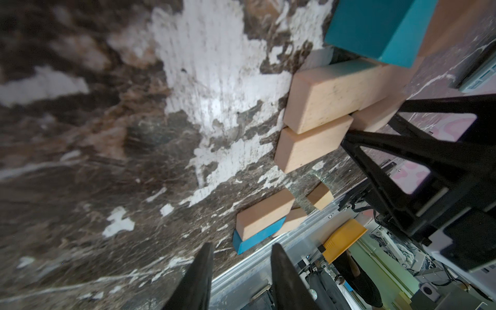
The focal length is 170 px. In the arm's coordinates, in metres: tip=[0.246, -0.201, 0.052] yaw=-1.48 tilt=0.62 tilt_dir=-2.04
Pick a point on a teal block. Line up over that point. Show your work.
Teal block: at (379, 29)
Where the gripper would land: (211, 195)
Error right in the picture ≈ 0.071 m
Error up in the picture ≈ 0.088 m
Picture right, in the arm's axes = (cos(yaw), sin(yaw)) = (cos(-1.48), sin(-1.48)) = (0.091, -0.996)
Picture up, in the arm's axes = (-sin(yaw), cos(yaw)) = (0.996, 0.091)
Move = error right × picture right + error up × picture up = 0.071 × (0.091, -0.996) + 0.088 × (0.996, 0.091) = (0.094, -0.063) m
Target = tip + move = (0.246, -0.201) + (0.094, -0.063) = (0.340, -0.264) m
Distance to move = √(0.094² + (-0.063)²) = 0.113 m
Already lined up (within 0.02 m)? 0.113 ≥ 0.02, so no
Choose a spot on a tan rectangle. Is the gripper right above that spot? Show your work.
Tan rectangle: at (300, 149)
Where the gripper would land: (211, 195)
Error right in the picture ≈ 0.059 m
Error up in the picture ≈ 0.026 m
Picture right, in the arm's axes = (cos(yaw), sin(yaw)) = (cos(-1.48), sin(-1.48)) = (0.091, -0.996)
Picture up, in the arm's axes = (-sin(yaw), cos(yaw)) = (0.996, 0.091)
Move = error right × picture right + error up × picture up = 0.059 × (0.091, -0.996) + 0.026 × (0.996, 0.091) = (0.031, -0.056) m
Target = tip + move = (0.246, -0.201) + (0.031, -0.056) = (0.277, -0.257) m
Distance to move = √(0.031² + (-0.056)²) = 0.064 m
Lined up (within 0.02 m)? 0.064 ≥ 0.02, so no
